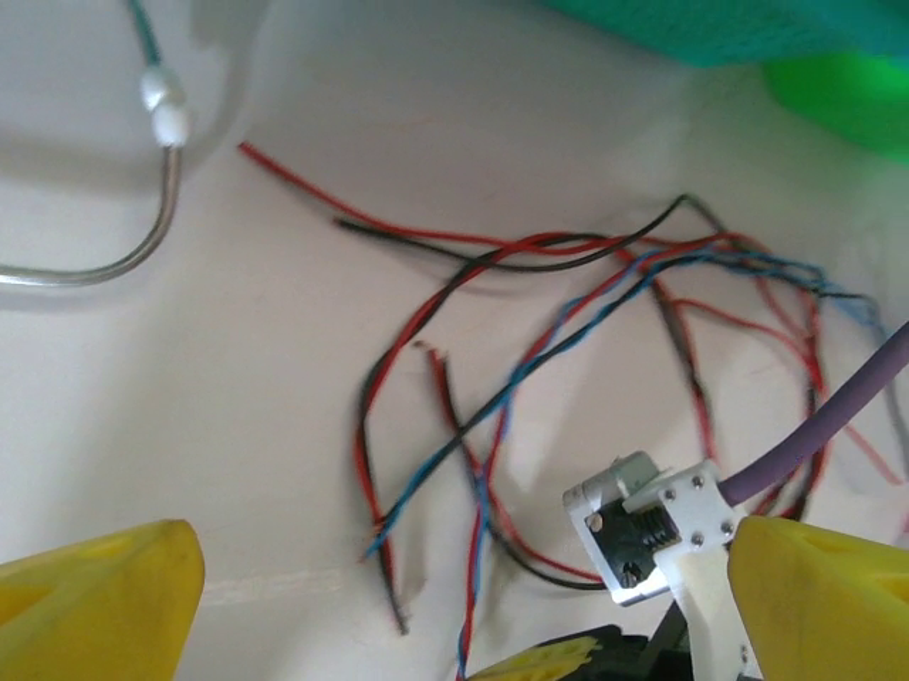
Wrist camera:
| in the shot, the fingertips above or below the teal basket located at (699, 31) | below |
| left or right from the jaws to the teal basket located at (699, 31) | right |
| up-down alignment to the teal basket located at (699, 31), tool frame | up: 3.5 in |
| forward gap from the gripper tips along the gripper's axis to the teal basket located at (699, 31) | 8.3 in |
